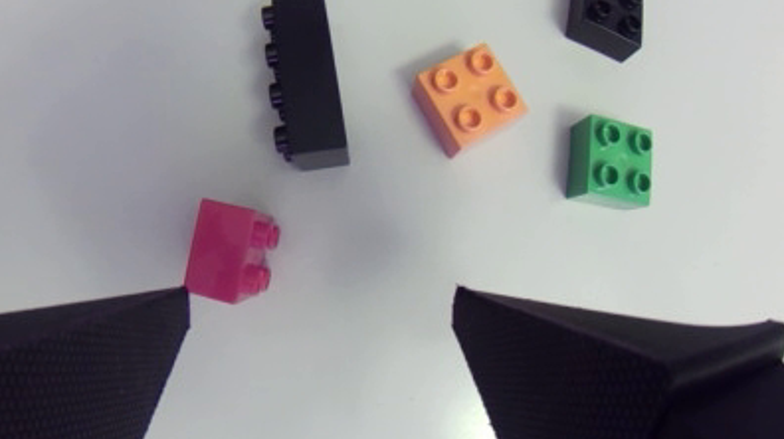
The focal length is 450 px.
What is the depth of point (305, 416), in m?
0.160
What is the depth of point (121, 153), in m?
0.181
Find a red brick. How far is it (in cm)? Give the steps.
Location: (230, 248)
Edge pixels: (221, 302), (242, 205)
Apparent size = √((242 - 221)² + (302 - 205)²) = 99 px
Actual size ≈ 3.2 cm
Distance = focal length × actual size / apparent size = 450 × 3.2 / 99 = 14.5 cm
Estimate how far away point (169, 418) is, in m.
0.164
